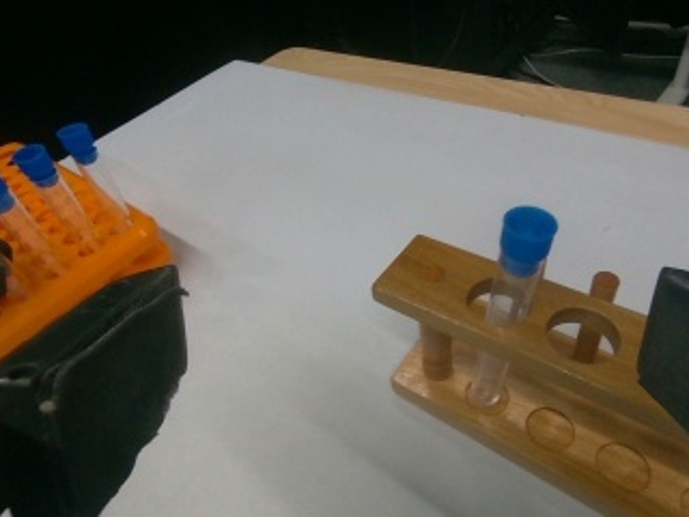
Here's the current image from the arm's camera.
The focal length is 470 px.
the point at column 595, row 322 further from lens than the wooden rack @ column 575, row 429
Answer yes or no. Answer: No
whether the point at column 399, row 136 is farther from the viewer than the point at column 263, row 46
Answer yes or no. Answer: No
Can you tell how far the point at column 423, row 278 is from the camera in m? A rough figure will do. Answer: 0.18
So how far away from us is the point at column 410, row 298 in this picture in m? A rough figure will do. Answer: 0.18
